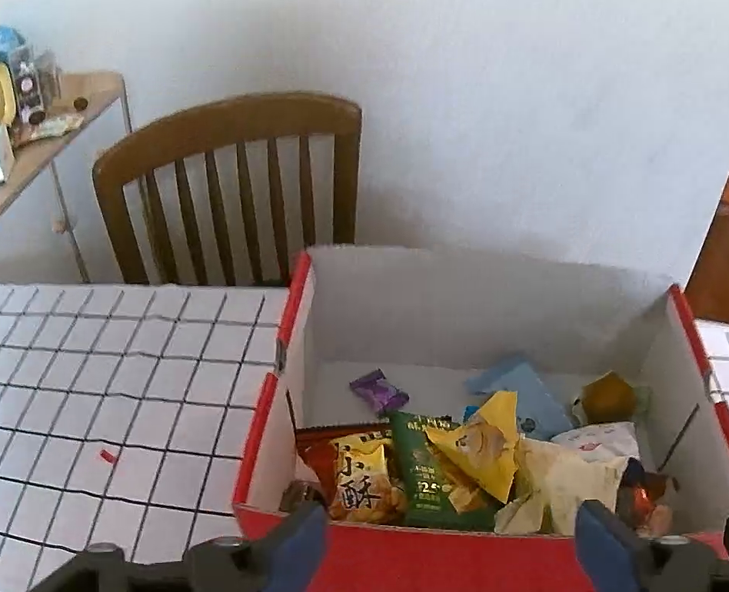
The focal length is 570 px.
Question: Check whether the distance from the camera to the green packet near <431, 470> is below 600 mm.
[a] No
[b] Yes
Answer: b

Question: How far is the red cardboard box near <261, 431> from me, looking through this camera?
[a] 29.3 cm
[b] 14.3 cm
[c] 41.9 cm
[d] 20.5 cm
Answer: a

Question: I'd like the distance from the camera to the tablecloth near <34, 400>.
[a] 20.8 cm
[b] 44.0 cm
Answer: b

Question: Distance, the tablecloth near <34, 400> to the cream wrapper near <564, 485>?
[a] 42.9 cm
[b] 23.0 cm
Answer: a

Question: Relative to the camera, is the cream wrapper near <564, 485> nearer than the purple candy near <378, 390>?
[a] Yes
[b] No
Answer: a

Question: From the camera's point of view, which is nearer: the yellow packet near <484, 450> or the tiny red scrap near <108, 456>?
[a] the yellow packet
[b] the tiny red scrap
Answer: a

